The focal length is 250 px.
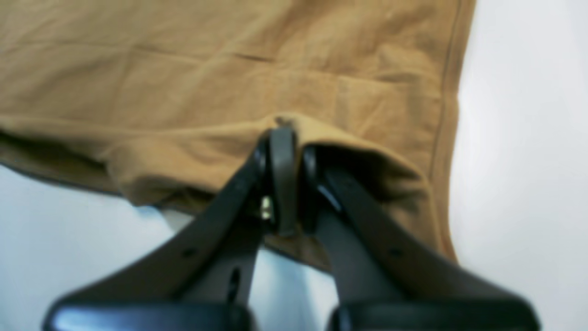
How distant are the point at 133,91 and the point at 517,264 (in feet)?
0.815

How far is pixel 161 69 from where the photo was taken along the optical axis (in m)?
0.174

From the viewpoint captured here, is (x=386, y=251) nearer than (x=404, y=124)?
Yes

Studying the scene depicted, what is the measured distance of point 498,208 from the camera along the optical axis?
0.133 metres

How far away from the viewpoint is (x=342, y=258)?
0.077 metres

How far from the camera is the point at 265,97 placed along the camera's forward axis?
0.520 ft

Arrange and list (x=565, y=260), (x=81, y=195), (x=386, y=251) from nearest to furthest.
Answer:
1. (x=386, y=251)
2. (x=565, y=260)
3. (x=81, y=195)

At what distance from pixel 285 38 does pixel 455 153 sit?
0.129 m

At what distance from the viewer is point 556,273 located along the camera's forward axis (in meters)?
0.123

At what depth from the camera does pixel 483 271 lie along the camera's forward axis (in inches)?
5.05

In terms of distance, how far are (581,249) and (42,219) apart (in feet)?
1.067

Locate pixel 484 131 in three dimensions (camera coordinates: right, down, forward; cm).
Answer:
(10.8, -1.9, 14.2)

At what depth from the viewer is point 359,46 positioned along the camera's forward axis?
159 mm

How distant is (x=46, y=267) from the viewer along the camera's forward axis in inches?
6.56

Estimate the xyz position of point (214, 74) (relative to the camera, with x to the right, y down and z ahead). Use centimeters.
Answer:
(-5.2, -5.9, 16.2)

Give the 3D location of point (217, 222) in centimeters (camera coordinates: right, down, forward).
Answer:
(-2.1, 1.5, 6.8)

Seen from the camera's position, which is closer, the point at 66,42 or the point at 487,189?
the point at 487,189

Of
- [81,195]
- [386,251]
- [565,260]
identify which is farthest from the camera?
[81,195]

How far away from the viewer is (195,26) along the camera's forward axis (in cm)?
18.9

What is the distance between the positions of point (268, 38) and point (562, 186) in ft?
0.624

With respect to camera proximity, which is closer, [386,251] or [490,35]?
[386,251]

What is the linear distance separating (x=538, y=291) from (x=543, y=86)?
0.111m
